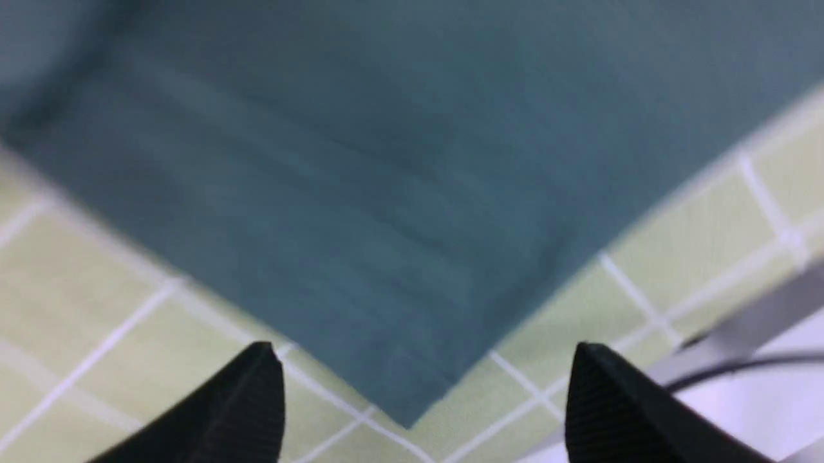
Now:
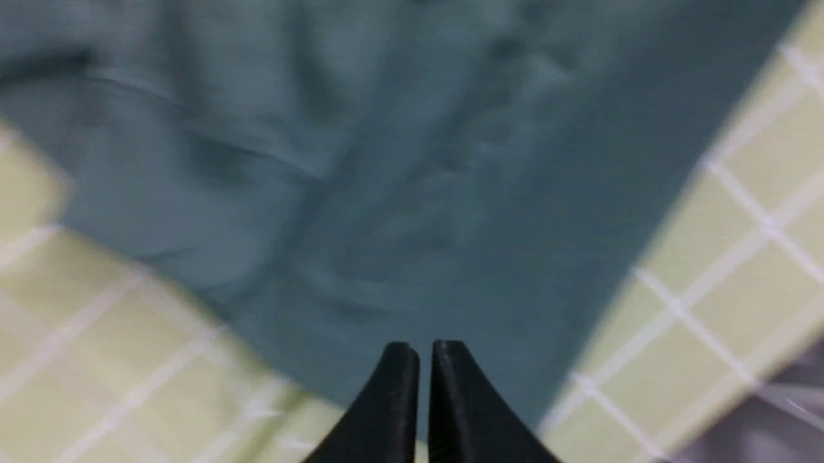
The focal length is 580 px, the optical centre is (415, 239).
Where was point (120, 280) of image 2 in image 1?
out of view
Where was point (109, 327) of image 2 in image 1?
out of view
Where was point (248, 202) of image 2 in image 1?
out of view
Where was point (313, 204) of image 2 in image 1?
out of view
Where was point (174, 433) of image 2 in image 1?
[41, 333]
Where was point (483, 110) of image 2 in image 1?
out of view
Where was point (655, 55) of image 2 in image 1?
out of view
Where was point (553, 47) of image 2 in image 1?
out of view
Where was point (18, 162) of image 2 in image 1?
out of view
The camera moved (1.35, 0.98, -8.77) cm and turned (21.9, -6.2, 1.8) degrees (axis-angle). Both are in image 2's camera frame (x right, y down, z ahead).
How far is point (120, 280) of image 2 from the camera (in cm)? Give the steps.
Same point in image 1: out of view, so can't triangulate
Depth ≈ 22.7 cm
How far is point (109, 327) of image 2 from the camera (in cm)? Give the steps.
Same point in image 1: out of view, so can't triangulate
Depth ≈ 22.9 cm
